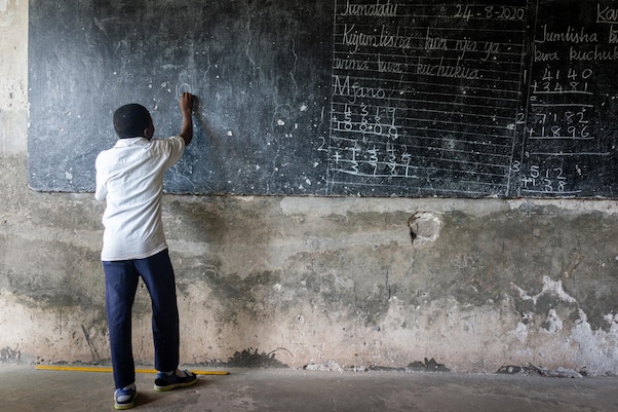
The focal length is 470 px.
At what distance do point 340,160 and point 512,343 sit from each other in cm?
160

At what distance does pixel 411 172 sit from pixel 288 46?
109 centimetres

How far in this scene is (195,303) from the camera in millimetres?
3013

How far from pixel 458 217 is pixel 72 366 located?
8.71 ft

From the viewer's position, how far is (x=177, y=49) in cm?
290

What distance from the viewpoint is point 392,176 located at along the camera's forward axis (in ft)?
9.66

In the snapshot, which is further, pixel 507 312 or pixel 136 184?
pixel 507 312

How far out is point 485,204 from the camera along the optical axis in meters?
2.97

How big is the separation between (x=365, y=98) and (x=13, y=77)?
2231 mm

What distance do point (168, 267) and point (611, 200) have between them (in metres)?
2.75

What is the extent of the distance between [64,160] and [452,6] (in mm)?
2603

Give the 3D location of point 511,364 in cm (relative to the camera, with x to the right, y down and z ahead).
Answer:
(130, 101, 300)

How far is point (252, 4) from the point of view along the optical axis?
9.46ft

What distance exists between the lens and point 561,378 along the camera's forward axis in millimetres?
2979

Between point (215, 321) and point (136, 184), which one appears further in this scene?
point (215, 321)

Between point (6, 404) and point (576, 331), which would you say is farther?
point (576, 331)

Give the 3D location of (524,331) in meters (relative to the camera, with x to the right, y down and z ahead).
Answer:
(1.37, 0.80, 2.99)

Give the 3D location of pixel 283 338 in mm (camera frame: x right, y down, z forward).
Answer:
(-162, 852, 3013)

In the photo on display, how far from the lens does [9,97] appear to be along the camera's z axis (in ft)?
9.74

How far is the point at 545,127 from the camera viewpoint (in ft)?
9.56

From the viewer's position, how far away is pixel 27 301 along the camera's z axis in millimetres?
3014
